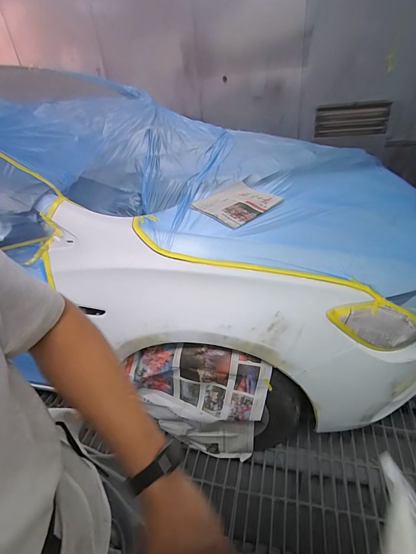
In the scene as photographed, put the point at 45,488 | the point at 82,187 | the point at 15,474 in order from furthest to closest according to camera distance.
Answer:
1. the point at 82,187
2. the point at 45,488
3. the point at 15,474

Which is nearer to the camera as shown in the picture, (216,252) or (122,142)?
(216,252)

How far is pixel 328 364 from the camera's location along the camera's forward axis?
2.923 ft

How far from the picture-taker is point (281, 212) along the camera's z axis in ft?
3.308

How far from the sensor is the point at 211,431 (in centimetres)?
118.5

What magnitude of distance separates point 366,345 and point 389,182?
80.1 cm

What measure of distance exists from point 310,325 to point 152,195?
63.1cm

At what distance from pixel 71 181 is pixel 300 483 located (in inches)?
54.20

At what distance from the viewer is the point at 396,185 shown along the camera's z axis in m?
1.290

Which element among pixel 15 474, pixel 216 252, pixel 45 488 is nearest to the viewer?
pixel 15 474

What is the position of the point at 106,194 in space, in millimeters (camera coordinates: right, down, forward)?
(-322, -263, 999)

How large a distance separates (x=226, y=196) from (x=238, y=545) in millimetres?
1154

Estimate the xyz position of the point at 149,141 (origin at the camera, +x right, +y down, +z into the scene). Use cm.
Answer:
(-23.2, -53.6, 123.8)

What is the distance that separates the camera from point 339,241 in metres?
0.894

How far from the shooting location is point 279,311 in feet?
2.767

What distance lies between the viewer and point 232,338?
2.871 ft

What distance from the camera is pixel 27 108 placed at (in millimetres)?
1074

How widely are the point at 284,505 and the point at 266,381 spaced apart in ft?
1.825

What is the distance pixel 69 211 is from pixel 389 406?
1.198 metres

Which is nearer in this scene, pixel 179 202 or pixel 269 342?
pixel 269 342

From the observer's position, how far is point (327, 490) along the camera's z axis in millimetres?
1292

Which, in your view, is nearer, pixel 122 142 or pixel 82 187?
pixel 82 187

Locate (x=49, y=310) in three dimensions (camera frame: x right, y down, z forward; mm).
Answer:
(-165, 35, 327)
